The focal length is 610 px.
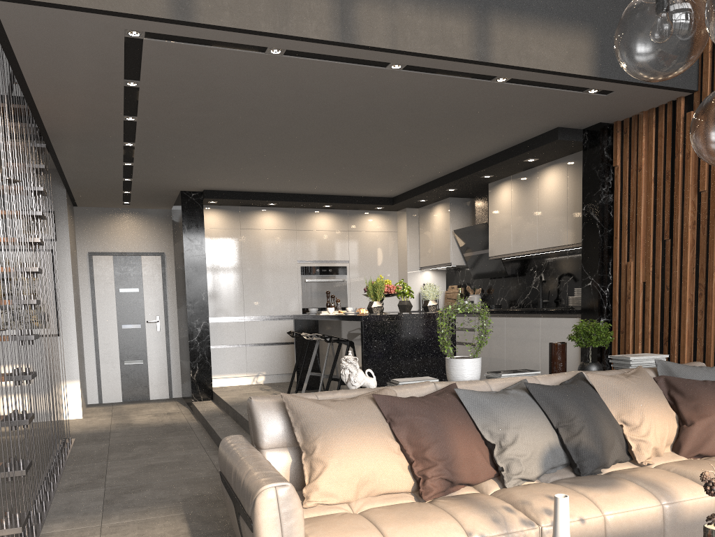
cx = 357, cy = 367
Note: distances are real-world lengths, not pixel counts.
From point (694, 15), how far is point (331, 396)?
6.68 ft

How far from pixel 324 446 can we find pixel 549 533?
992 mm

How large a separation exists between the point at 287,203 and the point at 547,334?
3.76 metres

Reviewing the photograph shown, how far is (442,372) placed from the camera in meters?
5.49

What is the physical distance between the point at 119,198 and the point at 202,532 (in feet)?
18.3

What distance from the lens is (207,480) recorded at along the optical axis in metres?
4.44

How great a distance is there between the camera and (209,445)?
5618 millimetres

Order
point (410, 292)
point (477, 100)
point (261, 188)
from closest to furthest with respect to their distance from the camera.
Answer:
point (477, 100)
point (410, 292)
point (261, 188)

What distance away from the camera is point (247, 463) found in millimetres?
2462

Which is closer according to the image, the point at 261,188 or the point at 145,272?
the point at 261,188

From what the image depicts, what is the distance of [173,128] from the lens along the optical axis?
15.6ft

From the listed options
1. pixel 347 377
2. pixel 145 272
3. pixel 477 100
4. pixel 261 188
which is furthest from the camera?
pixel 145 272

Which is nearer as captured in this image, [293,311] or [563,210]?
[563,210]

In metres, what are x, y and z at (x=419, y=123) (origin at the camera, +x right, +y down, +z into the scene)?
(0.49, -1.92, 4.81)

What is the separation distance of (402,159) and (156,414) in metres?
4.13

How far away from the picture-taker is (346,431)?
8.85 feet

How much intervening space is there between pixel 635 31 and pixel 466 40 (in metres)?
2.21

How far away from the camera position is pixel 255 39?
3235 mm

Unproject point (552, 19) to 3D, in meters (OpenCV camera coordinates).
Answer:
(1.20, -2.14, 3.76)

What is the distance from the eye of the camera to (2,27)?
3.03 metres

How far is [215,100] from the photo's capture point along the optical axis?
4155mm

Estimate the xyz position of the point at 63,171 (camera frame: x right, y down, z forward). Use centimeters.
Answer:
(-293, -196, 611)
